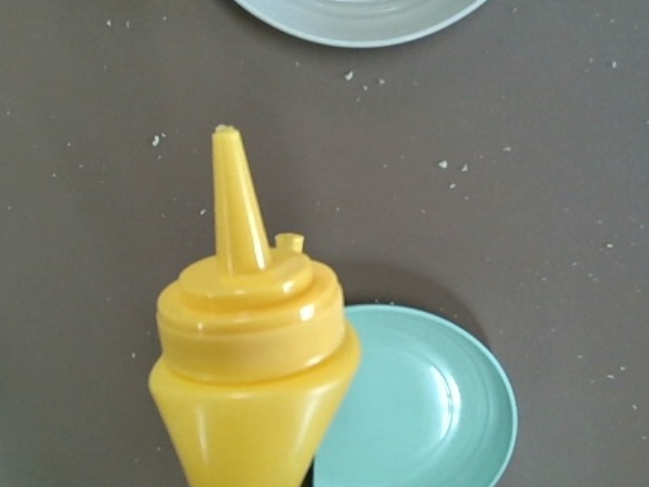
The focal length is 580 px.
In camera coordinates, point <309, 475> has a depth of 6in.
From where the picture was taken, point <171, 312> is about 4in away.
Measured from the camera, point <501, 98> is 13in away.
Relative to the camera, point <194, 68> sits at a depth of 13in.
Point <622, 252> appears at a camera distance of 15in.
Measured point to point, point <54, 280> and point <171, 312> are 12in apart.
